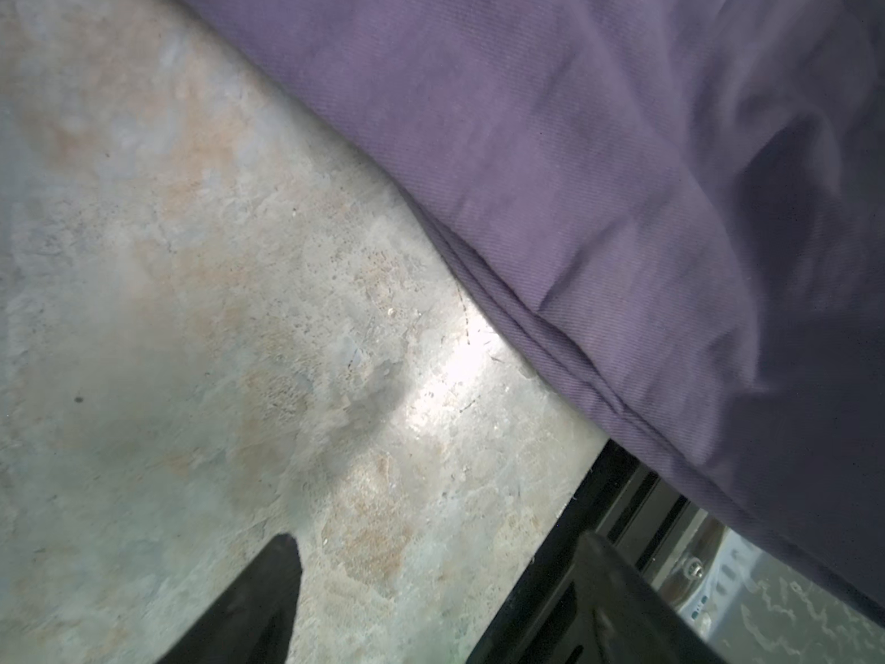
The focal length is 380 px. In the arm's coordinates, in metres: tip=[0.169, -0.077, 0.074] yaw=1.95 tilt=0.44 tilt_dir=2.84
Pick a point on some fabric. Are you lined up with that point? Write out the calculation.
Fabric: pixel (690, 170)
Spot straight below the gripper: (393, 435)
Offset right in the picture: about 0.131 m
Offset up in the picture: about 0.104 m
Picture right, in the arm's axes = (cos(yaw), sin(yaw)) = (cos(1.95), sin(1.95)) = (-0.370, 0.929)
Picture up, in the arm's axes = (-sin(yaw), cos(yaw)) = (-0.929, -0.370)
Move = offset right * picture right + offset up * picture up = 0.131 * (-0.370, 0.929) + 0.104 * (-0.929, -0.370) = (-0.145, 0.083) m
Target = tip + move = (0.169, -0.077) + (-0.145, 0.083) = (0.024, 0.006) m
Length of the move = sqrt((-0.145)^2 + 0.083^2) = 0.167 m
Lined up (within 0.02 m)? 0.167 >= 0.02, so no
